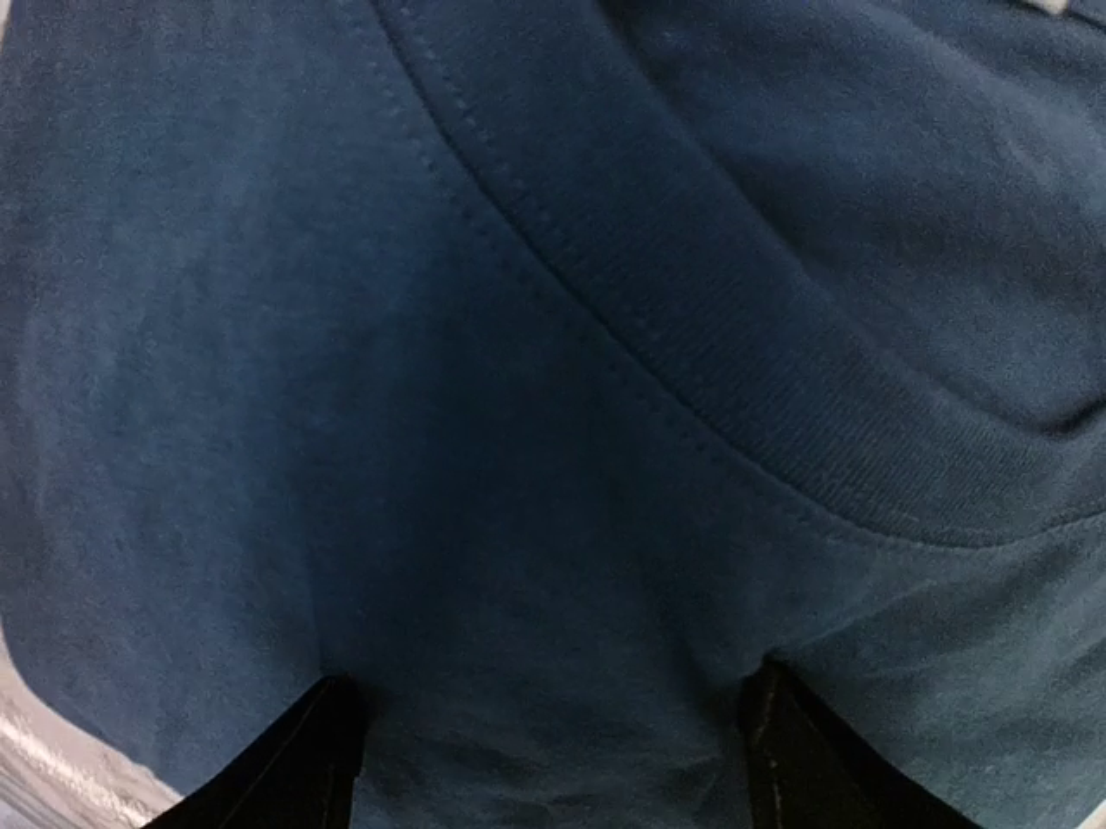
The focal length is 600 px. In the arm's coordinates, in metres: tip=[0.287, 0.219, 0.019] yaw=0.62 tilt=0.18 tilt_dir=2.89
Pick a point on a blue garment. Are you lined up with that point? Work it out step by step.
Blue garment: pixel (527, 367)
Spot straight below the gripper: (545, 712)
Error right in the picture ≈ -0.002 m
Error up in the picture ≈ 0.059 m
Picture right, in the arm's axes = (cos(yaw), sin(yaw)) = (cos(0.62), sin(0.62)) = (0.814, 0.581)
Picture up, in the arm's axes = (-sin(yaw), cos(yaw)) = (-0.581, 0.814)
Move = error right · picture right + error up · picture up = -0.002 · (0.814, 0.581) + 0.059 · (-0.581, 0.814) = (-0.036, 0.047) m
Target = tip + move = (0.287, 0.219) + (-0.036, 0.047) = (0.251, 0.266) m
Distance to move = √((-0.036)² + 0.047²) = 0.059 m
Lined up (within 0.02 m)? 0.059 ≥ 0.02, so no
